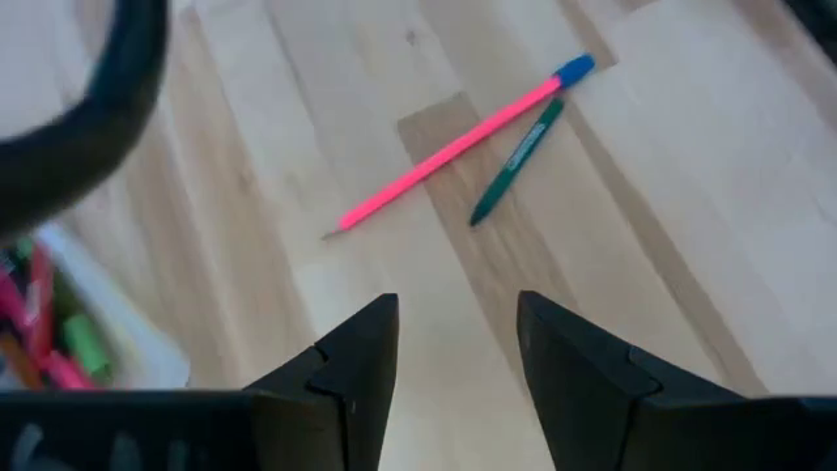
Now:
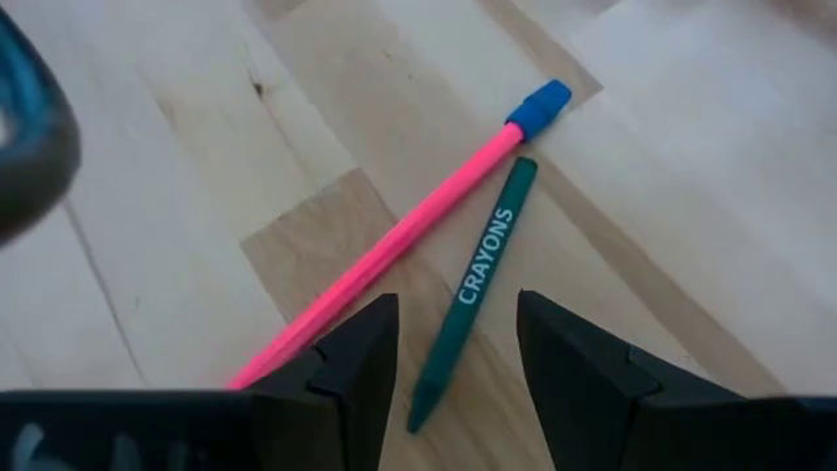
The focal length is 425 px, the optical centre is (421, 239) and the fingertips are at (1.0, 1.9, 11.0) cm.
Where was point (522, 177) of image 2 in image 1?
[555, 107]
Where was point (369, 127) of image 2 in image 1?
[472, 66]
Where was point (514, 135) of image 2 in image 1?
[556, 83]
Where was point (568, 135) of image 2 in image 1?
[590, 91]
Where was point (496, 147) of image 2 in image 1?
[543, 89]
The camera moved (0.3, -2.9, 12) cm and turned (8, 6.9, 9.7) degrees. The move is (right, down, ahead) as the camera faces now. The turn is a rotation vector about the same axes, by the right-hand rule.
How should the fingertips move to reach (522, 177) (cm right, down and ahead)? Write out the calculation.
Same point in image 1: (555, 107)
Lens distortion: small
Without the rotation = (555, 107) rotated by (-8, -6.9, -9.7) degrees = (480, 157)
Shift in x = 480 - 522 = -42 px
Pixels from centre = 480 - 421 = 59 px
Depth = (focal length * move right - pixels from centre * move ahead) / shift = (425 * 0.3 - 59 * 12) / (-42) = (127.5 - 708) / (-42) = -580.5 / (-42) = 13.8 cm
Right of the camera = (x - centre x) * depth / focal length = (522 - 421) * 13.8 / 425 = 3.3 cm
Down from the camera = (y - centre y) * depth / focal length = (177 - 239) * 13.8 / 425 = -2.0 cm
Offset = (right, down, depth) - fingertips = (3.3, -2.0, 13.8) - (1.0, 1.9, 11.0) = (2.3, -3.9, 2.8) cm
Between the fingers? no
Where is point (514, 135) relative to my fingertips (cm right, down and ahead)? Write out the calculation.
Same point in image 1: (556, 83)
Lens distortion: small
Without the rotation = (556, 83) rotated by (-8, -6.9, -9.7) degrees = (476, 136)
Shift in x = 476 - 514 = -38 px
Pixels from centre = 476 - 421 = 55 px
Depth = (focal length * move right - pixels from centre * move ahead) / shift = (425 * 0.3 - 55 * 12) / (-38) = (127.5 - 660) / (-38) = -532.5 / (-38) = 14.0 cm
Right of the camera = (x - centre x) * depth / focal length = (514 - 421) * 14.0 / 425 = 3.1 cm
Down from the camera = (y - centre y) * depth / focal length = (135 - 239) * 14.0 / 425 = -3.4 cm
Offset = (right, down, depth) - fingertips = (3.1, -3.4, 14.0) - (1.0, 1.9, 11.0) = (2.1, -5.3, 3.0) cm
Between the fingers? no
